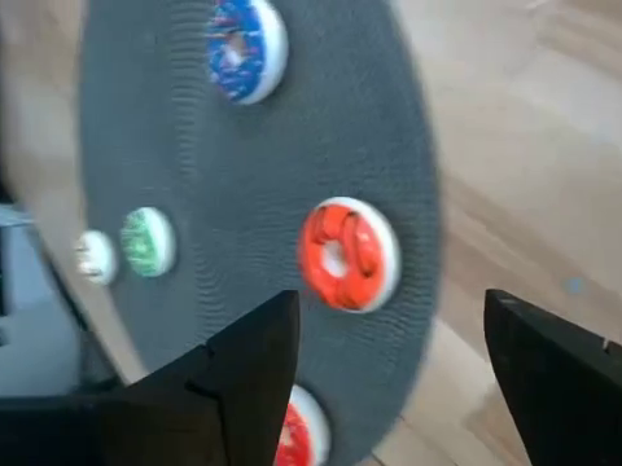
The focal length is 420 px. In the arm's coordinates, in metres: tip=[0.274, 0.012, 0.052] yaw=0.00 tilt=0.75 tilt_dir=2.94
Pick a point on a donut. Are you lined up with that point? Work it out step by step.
Donut: pixel (347, 245)
Spot straight below the gripper: (494, 260)
Offset right in the image ≈ -0.055 m
Offset up in the image ≈ -0.001 m
Image right, in the arm's axes = (cos(yaw), sin(yaw)) = (cos(0.00), sin(0.00)) = (1.000, 0.000)
Image up, in the arm's axes = (-sin(yaw), cos(yaw)) = (0.000, 1.000)
Move = offset right * image right + offset up * image up = -0.055 * (1.000, 0.000) + (-0.001) * (0.000, 1.000) = (-0.055, -0.001) m
Target = tip + move = (0.274, 0.012) + (-0.055, -0.001) = (0.219, 0.011) m
Length of the move = sqrt((-0.055)^2 + (-0.001)^2) = 0.055 m
Lined up (within 0.02 m)? 0.055 >= 0.02, so no
